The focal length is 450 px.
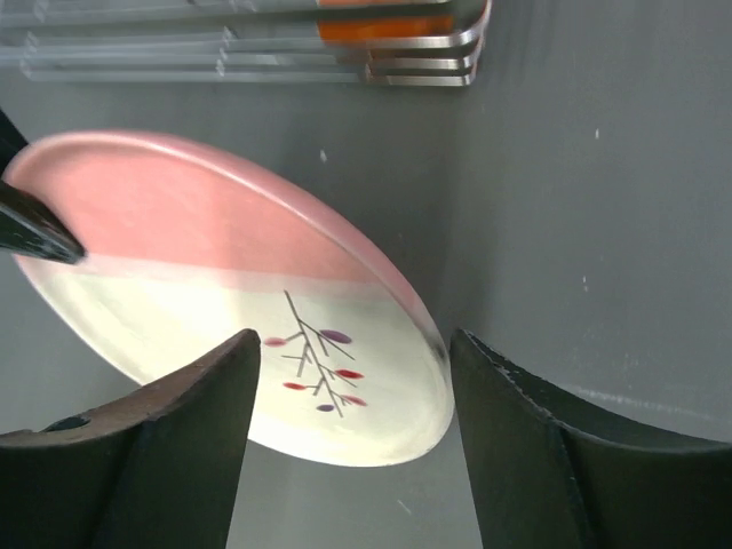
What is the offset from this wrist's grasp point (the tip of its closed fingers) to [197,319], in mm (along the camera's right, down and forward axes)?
(-71, -2, 49)

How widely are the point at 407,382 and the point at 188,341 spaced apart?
0.110m

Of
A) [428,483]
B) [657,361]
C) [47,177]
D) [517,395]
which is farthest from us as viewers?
[428,483]

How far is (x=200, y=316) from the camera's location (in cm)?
19.5

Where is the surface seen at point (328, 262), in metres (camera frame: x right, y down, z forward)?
(-0.012, -0.005, 0.142)

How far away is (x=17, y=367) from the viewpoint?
0.366 metres

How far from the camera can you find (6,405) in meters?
0.366

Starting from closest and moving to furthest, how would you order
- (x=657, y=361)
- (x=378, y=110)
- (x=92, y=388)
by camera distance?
(x=657, y=361), (x=378, y=110), (x=92, y=388)

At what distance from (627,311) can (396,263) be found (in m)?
0.131

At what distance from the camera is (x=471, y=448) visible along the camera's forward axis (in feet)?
0.399

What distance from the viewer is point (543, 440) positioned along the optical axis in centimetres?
7.4

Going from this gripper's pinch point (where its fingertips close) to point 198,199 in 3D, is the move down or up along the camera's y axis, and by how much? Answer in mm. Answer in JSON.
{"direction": "up", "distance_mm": 46}

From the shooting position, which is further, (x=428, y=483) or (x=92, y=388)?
(x=92, y=388)

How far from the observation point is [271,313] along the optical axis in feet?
0.571

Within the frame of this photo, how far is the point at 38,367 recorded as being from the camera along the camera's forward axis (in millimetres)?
360

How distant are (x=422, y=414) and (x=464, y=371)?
62 millimetres

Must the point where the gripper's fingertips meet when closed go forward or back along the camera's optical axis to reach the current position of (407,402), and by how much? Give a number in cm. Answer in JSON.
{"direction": "forward", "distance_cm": 3.2}

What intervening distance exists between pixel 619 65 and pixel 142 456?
29.6 cm

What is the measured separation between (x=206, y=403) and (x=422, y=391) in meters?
0.094

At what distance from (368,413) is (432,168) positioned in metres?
0.157

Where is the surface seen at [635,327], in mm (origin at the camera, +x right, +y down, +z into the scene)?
(144, 26, 237)

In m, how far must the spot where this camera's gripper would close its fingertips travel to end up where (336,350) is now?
0.027

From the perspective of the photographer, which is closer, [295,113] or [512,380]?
[512,380]

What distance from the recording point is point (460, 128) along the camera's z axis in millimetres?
276

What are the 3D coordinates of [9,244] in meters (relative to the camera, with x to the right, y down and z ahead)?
(-0.145, -0.014, 0.181)

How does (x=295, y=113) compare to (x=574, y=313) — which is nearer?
(x=574, y=313)

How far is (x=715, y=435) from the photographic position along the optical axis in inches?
8.75
